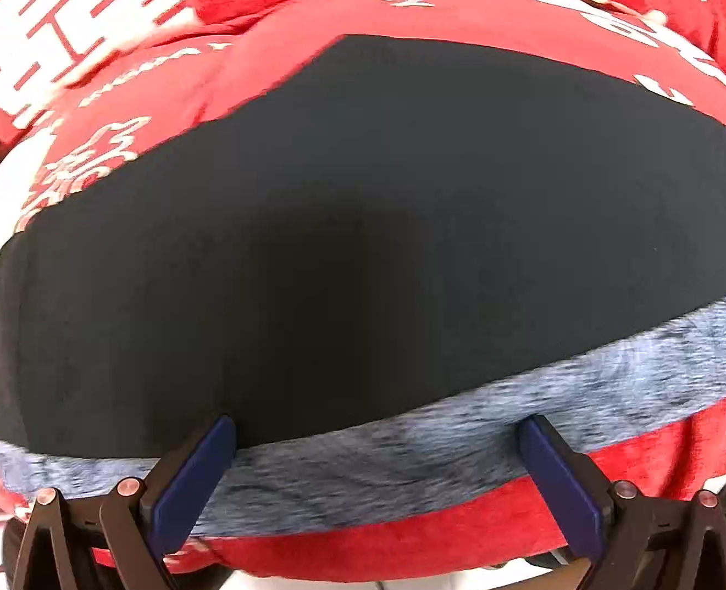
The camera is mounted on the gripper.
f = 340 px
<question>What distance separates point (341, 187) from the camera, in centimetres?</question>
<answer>12.9 cm.</answer>
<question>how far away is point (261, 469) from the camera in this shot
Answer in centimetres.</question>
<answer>10.7 cm.</answer>
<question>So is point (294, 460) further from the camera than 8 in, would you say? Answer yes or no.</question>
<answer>No.</answer>
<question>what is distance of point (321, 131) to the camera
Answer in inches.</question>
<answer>5.4 in.</answer>
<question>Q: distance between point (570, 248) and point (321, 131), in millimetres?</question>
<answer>115 mm.</answer>
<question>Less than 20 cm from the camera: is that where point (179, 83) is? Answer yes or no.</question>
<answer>No.</answer>
